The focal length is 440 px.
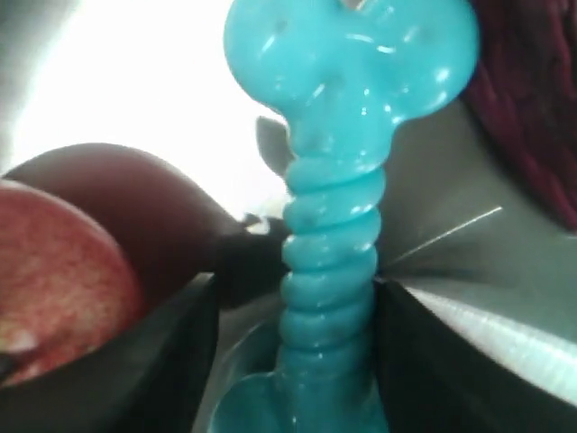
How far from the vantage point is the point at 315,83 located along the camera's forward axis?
0.09 meters

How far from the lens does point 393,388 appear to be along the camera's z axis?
3.98 inches

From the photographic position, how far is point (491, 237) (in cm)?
12.4

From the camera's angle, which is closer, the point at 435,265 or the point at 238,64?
the point at 238,64

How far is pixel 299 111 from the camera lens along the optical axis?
0.10 m

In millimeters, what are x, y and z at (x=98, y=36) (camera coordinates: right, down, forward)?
(-50, -43, 118)

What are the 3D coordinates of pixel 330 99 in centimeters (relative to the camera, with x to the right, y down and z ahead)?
(0.9, -2.1, 9.4)

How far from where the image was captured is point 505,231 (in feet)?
0.41

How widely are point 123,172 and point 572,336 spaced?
0.14m

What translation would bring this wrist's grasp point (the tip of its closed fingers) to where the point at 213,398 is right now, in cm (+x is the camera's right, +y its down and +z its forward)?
(-2.4, 2.6, 1.5)

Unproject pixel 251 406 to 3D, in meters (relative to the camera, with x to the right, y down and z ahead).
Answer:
(-0.009, 0.050, 0.108)

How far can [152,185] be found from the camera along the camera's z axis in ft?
0.41

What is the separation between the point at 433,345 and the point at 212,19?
0.09 meters

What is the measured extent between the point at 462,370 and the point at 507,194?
0.06 meters

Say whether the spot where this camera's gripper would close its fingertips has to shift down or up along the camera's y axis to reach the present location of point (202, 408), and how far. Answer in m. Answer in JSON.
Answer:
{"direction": "down", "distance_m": 0.030}

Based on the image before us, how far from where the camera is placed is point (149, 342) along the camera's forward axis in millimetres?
80

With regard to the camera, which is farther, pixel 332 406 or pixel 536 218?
pixel 536 218

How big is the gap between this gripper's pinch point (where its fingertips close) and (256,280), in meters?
0.02

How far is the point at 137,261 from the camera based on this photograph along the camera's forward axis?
0.13m

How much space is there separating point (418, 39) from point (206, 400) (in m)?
0.12

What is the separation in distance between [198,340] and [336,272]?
34mm

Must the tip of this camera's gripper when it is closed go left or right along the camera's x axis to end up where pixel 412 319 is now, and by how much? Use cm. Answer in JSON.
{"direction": "right", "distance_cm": 2.5}

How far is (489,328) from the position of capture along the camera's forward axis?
0.13m

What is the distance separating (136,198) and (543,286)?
117 millimetres

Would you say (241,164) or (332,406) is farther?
(241,164)
